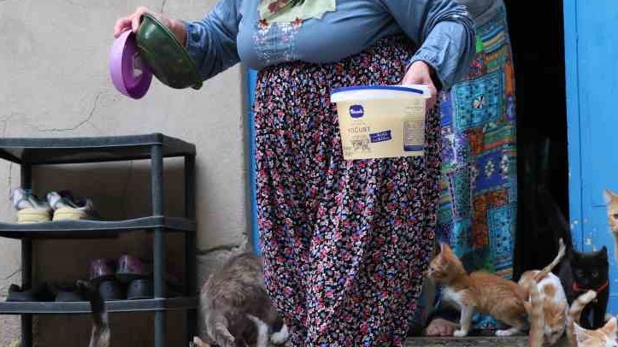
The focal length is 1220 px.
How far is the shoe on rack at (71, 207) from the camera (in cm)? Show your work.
Endpoints: (49, 206), (92, 204)
Actual size ≈ 16.8 cm
Apparent size = √((92 - 49)² + (206 - 204)²) = 43 px
Depth = focal length · actual size / apparent size = 1220 · 16.8 / 43 = 476.7 cm
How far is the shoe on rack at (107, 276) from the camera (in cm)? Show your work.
Endpoints: (96, 258), (114, 300)
Actual size ≈ 17.1 cm
Apparent size = √((114 - 96)² + (300 - 258)²) = 46 px
Depth = focal length · actual size / apparent size = 1220 · 17.1 / 46 = 453.5 cm
